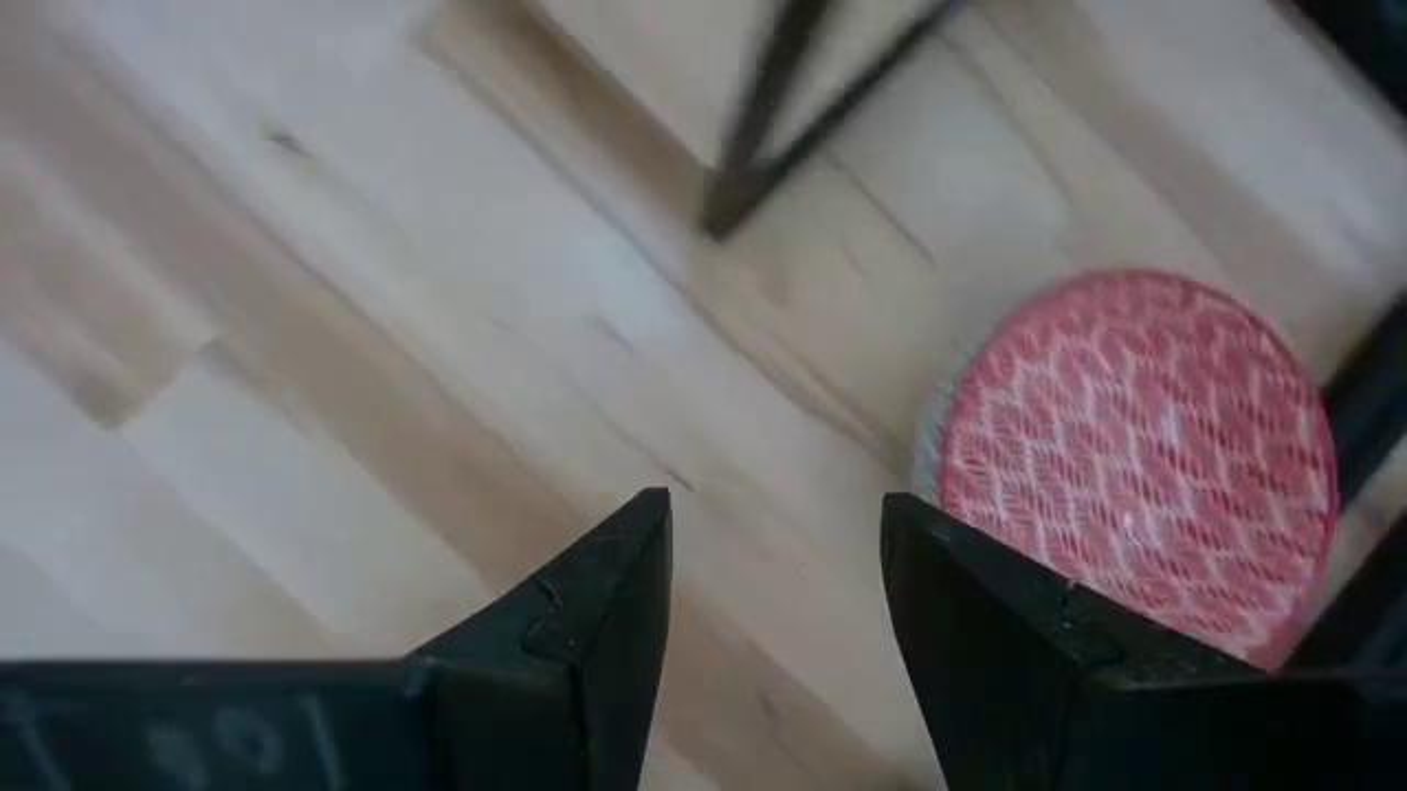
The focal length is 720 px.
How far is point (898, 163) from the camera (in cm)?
25.1
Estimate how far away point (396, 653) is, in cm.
22.8
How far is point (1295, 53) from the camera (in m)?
0.268
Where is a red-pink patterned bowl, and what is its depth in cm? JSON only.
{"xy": [1133, 449], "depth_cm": 20.5}
